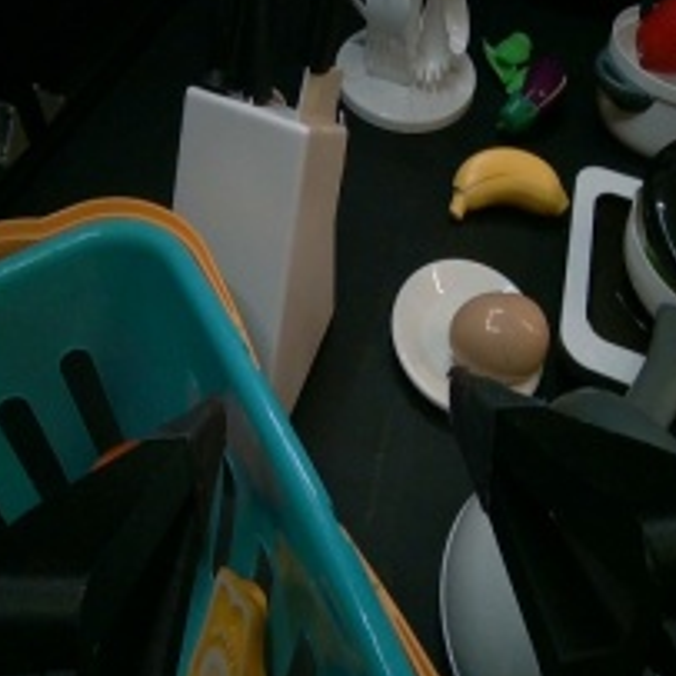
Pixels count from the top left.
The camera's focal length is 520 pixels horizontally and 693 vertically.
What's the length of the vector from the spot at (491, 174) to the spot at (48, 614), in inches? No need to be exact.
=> 16
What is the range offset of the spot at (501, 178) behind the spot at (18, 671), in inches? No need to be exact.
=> 13
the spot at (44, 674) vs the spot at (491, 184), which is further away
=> spot at (491, 184)
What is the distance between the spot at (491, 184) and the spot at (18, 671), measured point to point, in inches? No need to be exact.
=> 16
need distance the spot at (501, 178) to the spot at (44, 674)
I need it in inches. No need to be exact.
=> 16
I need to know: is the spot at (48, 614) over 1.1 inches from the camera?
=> yes
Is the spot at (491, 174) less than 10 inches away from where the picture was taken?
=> no
